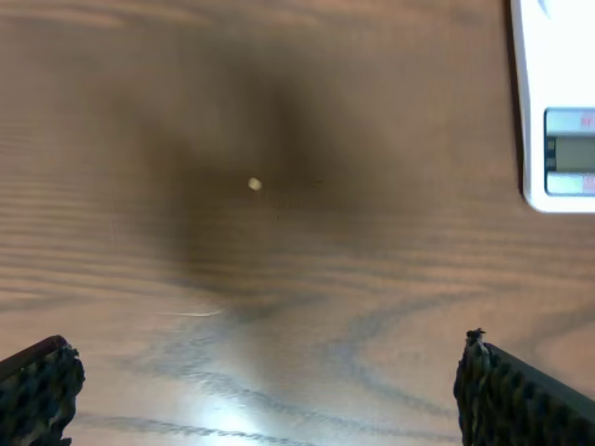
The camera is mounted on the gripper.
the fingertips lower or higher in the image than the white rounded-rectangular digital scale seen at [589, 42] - lower
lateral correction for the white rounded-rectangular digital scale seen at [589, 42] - right
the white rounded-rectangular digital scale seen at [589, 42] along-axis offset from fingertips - 19.9 centimeters
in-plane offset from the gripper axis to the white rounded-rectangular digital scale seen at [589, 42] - right by 19.6 centimeters / up by 6.4 centimeters
